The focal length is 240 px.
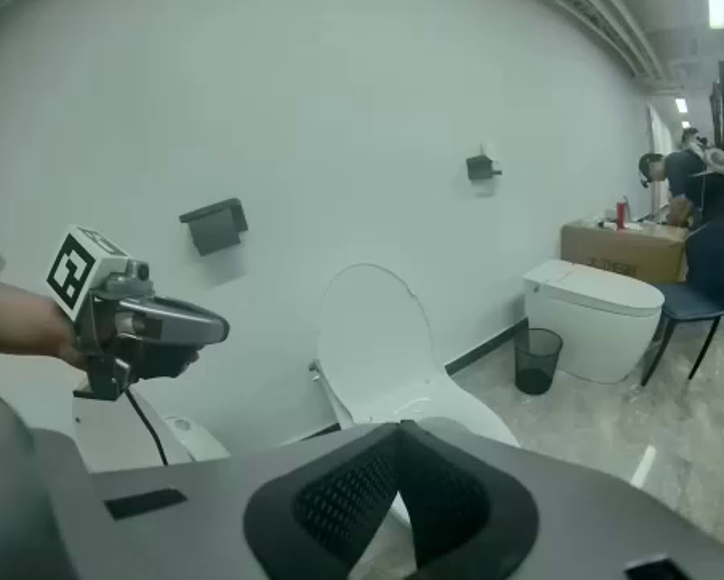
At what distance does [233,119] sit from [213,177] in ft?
0.659

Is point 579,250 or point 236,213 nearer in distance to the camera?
point 236,213

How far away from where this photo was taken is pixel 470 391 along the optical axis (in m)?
1.103

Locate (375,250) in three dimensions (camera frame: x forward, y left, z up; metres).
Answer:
(0.954, -0.052, 0.156)

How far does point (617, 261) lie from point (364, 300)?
157.7 centimetres

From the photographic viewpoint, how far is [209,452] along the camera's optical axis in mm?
577

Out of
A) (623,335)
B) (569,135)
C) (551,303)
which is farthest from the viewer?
(569,135)

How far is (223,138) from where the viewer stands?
27.25 inches

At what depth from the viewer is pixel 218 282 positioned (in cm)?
79.6

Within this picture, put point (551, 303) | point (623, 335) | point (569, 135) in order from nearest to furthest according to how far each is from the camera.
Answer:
point (623, 335) < point (551, 303) < point (569, 135)

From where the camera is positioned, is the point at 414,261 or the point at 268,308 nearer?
the point at 268,308

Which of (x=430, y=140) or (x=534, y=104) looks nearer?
(x=430, y=140)

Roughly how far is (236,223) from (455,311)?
102.8 centimetres

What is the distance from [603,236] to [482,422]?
1480 mm

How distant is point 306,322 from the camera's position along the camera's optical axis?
0.930 metres

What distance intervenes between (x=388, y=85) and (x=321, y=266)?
763 millimetres

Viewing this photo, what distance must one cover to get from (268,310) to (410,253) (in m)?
0.607

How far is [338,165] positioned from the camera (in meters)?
0.831

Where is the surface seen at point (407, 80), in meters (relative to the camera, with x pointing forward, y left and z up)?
(0.812, -0.156, 0.860)

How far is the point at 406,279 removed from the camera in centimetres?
102.6

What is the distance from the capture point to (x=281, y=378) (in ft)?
3.104

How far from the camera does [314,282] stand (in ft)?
2.972

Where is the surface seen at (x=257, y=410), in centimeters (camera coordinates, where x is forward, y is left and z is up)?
(94.0, 45.7, -50.3)
